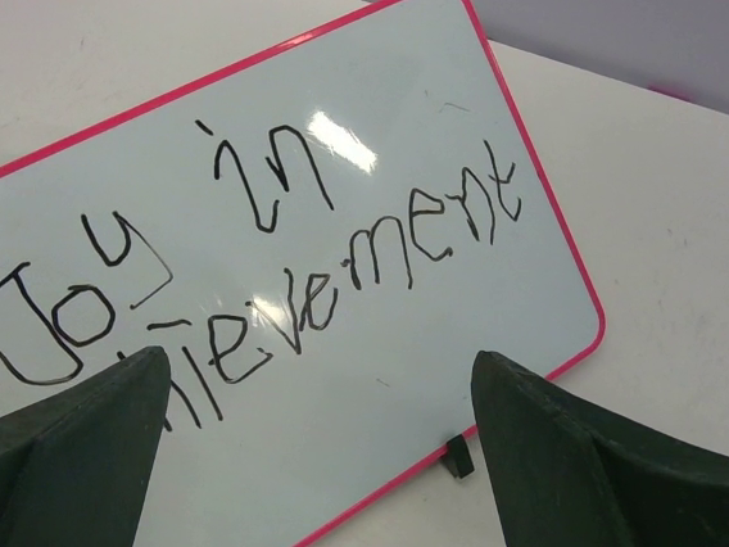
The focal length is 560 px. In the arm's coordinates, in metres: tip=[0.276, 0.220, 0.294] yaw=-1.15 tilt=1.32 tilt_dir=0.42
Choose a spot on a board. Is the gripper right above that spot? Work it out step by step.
Board: pixel (298, 226)
Spot straight below the gripper: (327, 476)
Offset right in the image ≈ -0.018 m
Offset up in the image ≈ 0.145 m
Image right, in the arm's axes = (cos(yaw), sin(yaw)) = (cos(-1.15), sin(-1.15)) = (0.408, -0.913)
Image up, in the arm's axes = (-sin(yaw), cos(yaw)) = (0.913, 0.408)
Move = offset right × image right + offset up × image up = -0.018 × (0.408, -0.913) + 0.145 × (0.913, 0.408) = (0.125, 0.076) m
Target = tip + move = (0.276, 0.220) + (0.125, 0.076) = (0.401, 0.296) m
Length of the move = √(0.125² + 0.076²) = 0.146 m
Lined up (within 0.02 m)? 0.146 ≥ 0.02, so no
